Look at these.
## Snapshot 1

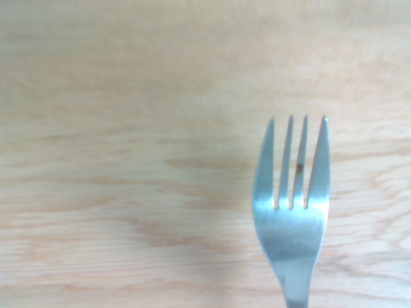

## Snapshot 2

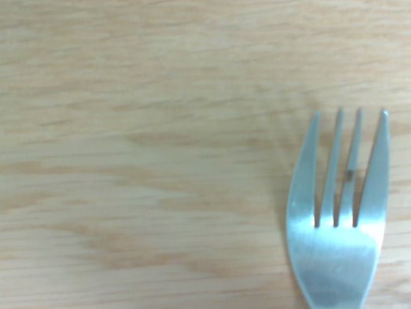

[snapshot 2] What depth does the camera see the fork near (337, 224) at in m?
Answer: 0.140 m.
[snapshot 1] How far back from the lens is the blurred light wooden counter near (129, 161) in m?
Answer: 0.172 m.
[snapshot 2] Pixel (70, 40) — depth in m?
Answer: 0.146 m.
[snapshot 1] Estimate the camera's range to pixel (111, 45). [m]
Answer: 0.168 m.
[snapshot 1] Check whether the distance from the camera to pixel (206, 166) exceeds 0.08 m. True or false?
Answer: True.
